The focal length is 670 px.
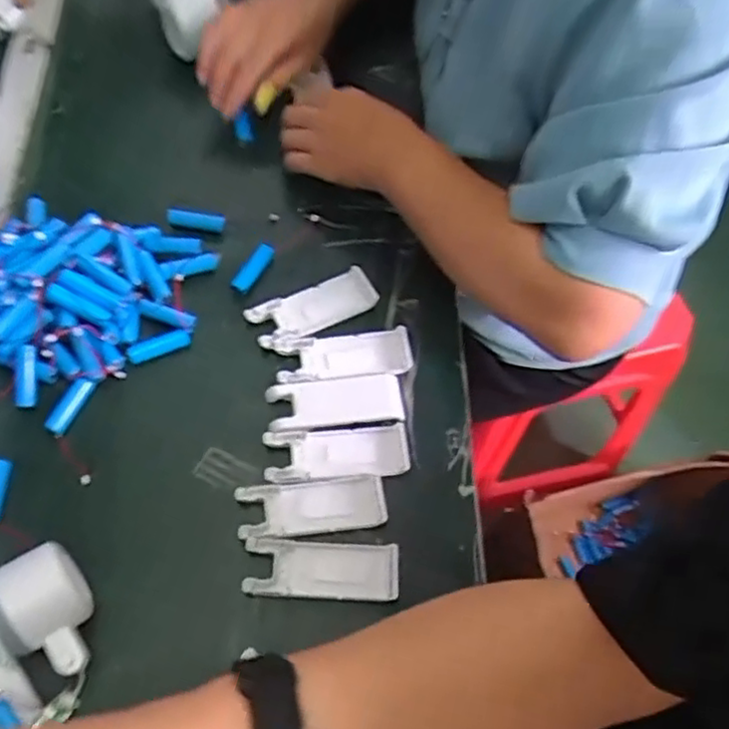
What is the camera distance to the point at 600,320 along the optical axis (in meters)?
0.496

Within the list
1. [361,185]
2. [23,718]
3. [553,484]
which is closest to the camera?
[23,718]

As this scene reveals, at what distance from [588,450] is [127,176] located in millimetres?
1009

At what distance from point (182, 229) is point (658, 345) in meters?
0.651

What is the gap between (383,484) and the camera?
499mm

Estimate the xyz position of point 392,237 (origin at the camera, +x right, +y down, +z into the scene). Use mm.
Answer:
(22, -109, 629)

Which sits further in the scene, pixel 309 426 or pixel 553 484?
pixel 553 484

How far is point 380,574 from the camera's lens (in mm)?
458

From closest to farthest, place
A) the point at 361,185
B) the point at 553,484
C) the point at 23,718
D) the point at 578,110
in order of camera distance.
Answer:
the point at 23,718
the point at 578,110
the point at 361,185
the point at 553,484

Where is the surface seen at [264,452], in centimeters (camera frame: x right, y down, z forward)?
(-7.7, 6.8, 50.5)

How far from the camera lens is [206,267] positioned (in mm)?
591

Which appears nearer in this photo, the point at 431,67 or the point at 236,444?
the point at 236,444

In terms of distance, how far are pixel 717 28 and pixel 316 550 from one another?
1.274ft

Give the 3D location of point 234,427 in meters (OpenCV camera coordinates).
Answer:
(-0.105, 0.051, 0.527)

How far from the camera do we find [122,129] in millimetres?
672

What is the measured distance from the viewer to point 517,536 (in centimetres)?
118.9

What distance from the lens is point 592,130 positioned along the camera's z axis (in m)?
0.463

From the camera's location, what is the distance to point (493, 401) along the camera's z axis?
0.796 m

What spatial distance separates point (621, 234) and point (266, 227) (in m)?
0.312

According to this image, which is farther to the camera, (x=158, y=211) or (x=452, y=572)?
(x=158, y=211)

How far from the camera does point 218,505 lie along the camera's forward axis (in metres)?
0.482

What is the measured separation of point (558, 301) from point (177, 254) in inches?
12.35

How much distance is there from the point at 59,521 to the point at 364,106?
42.0 centimetres
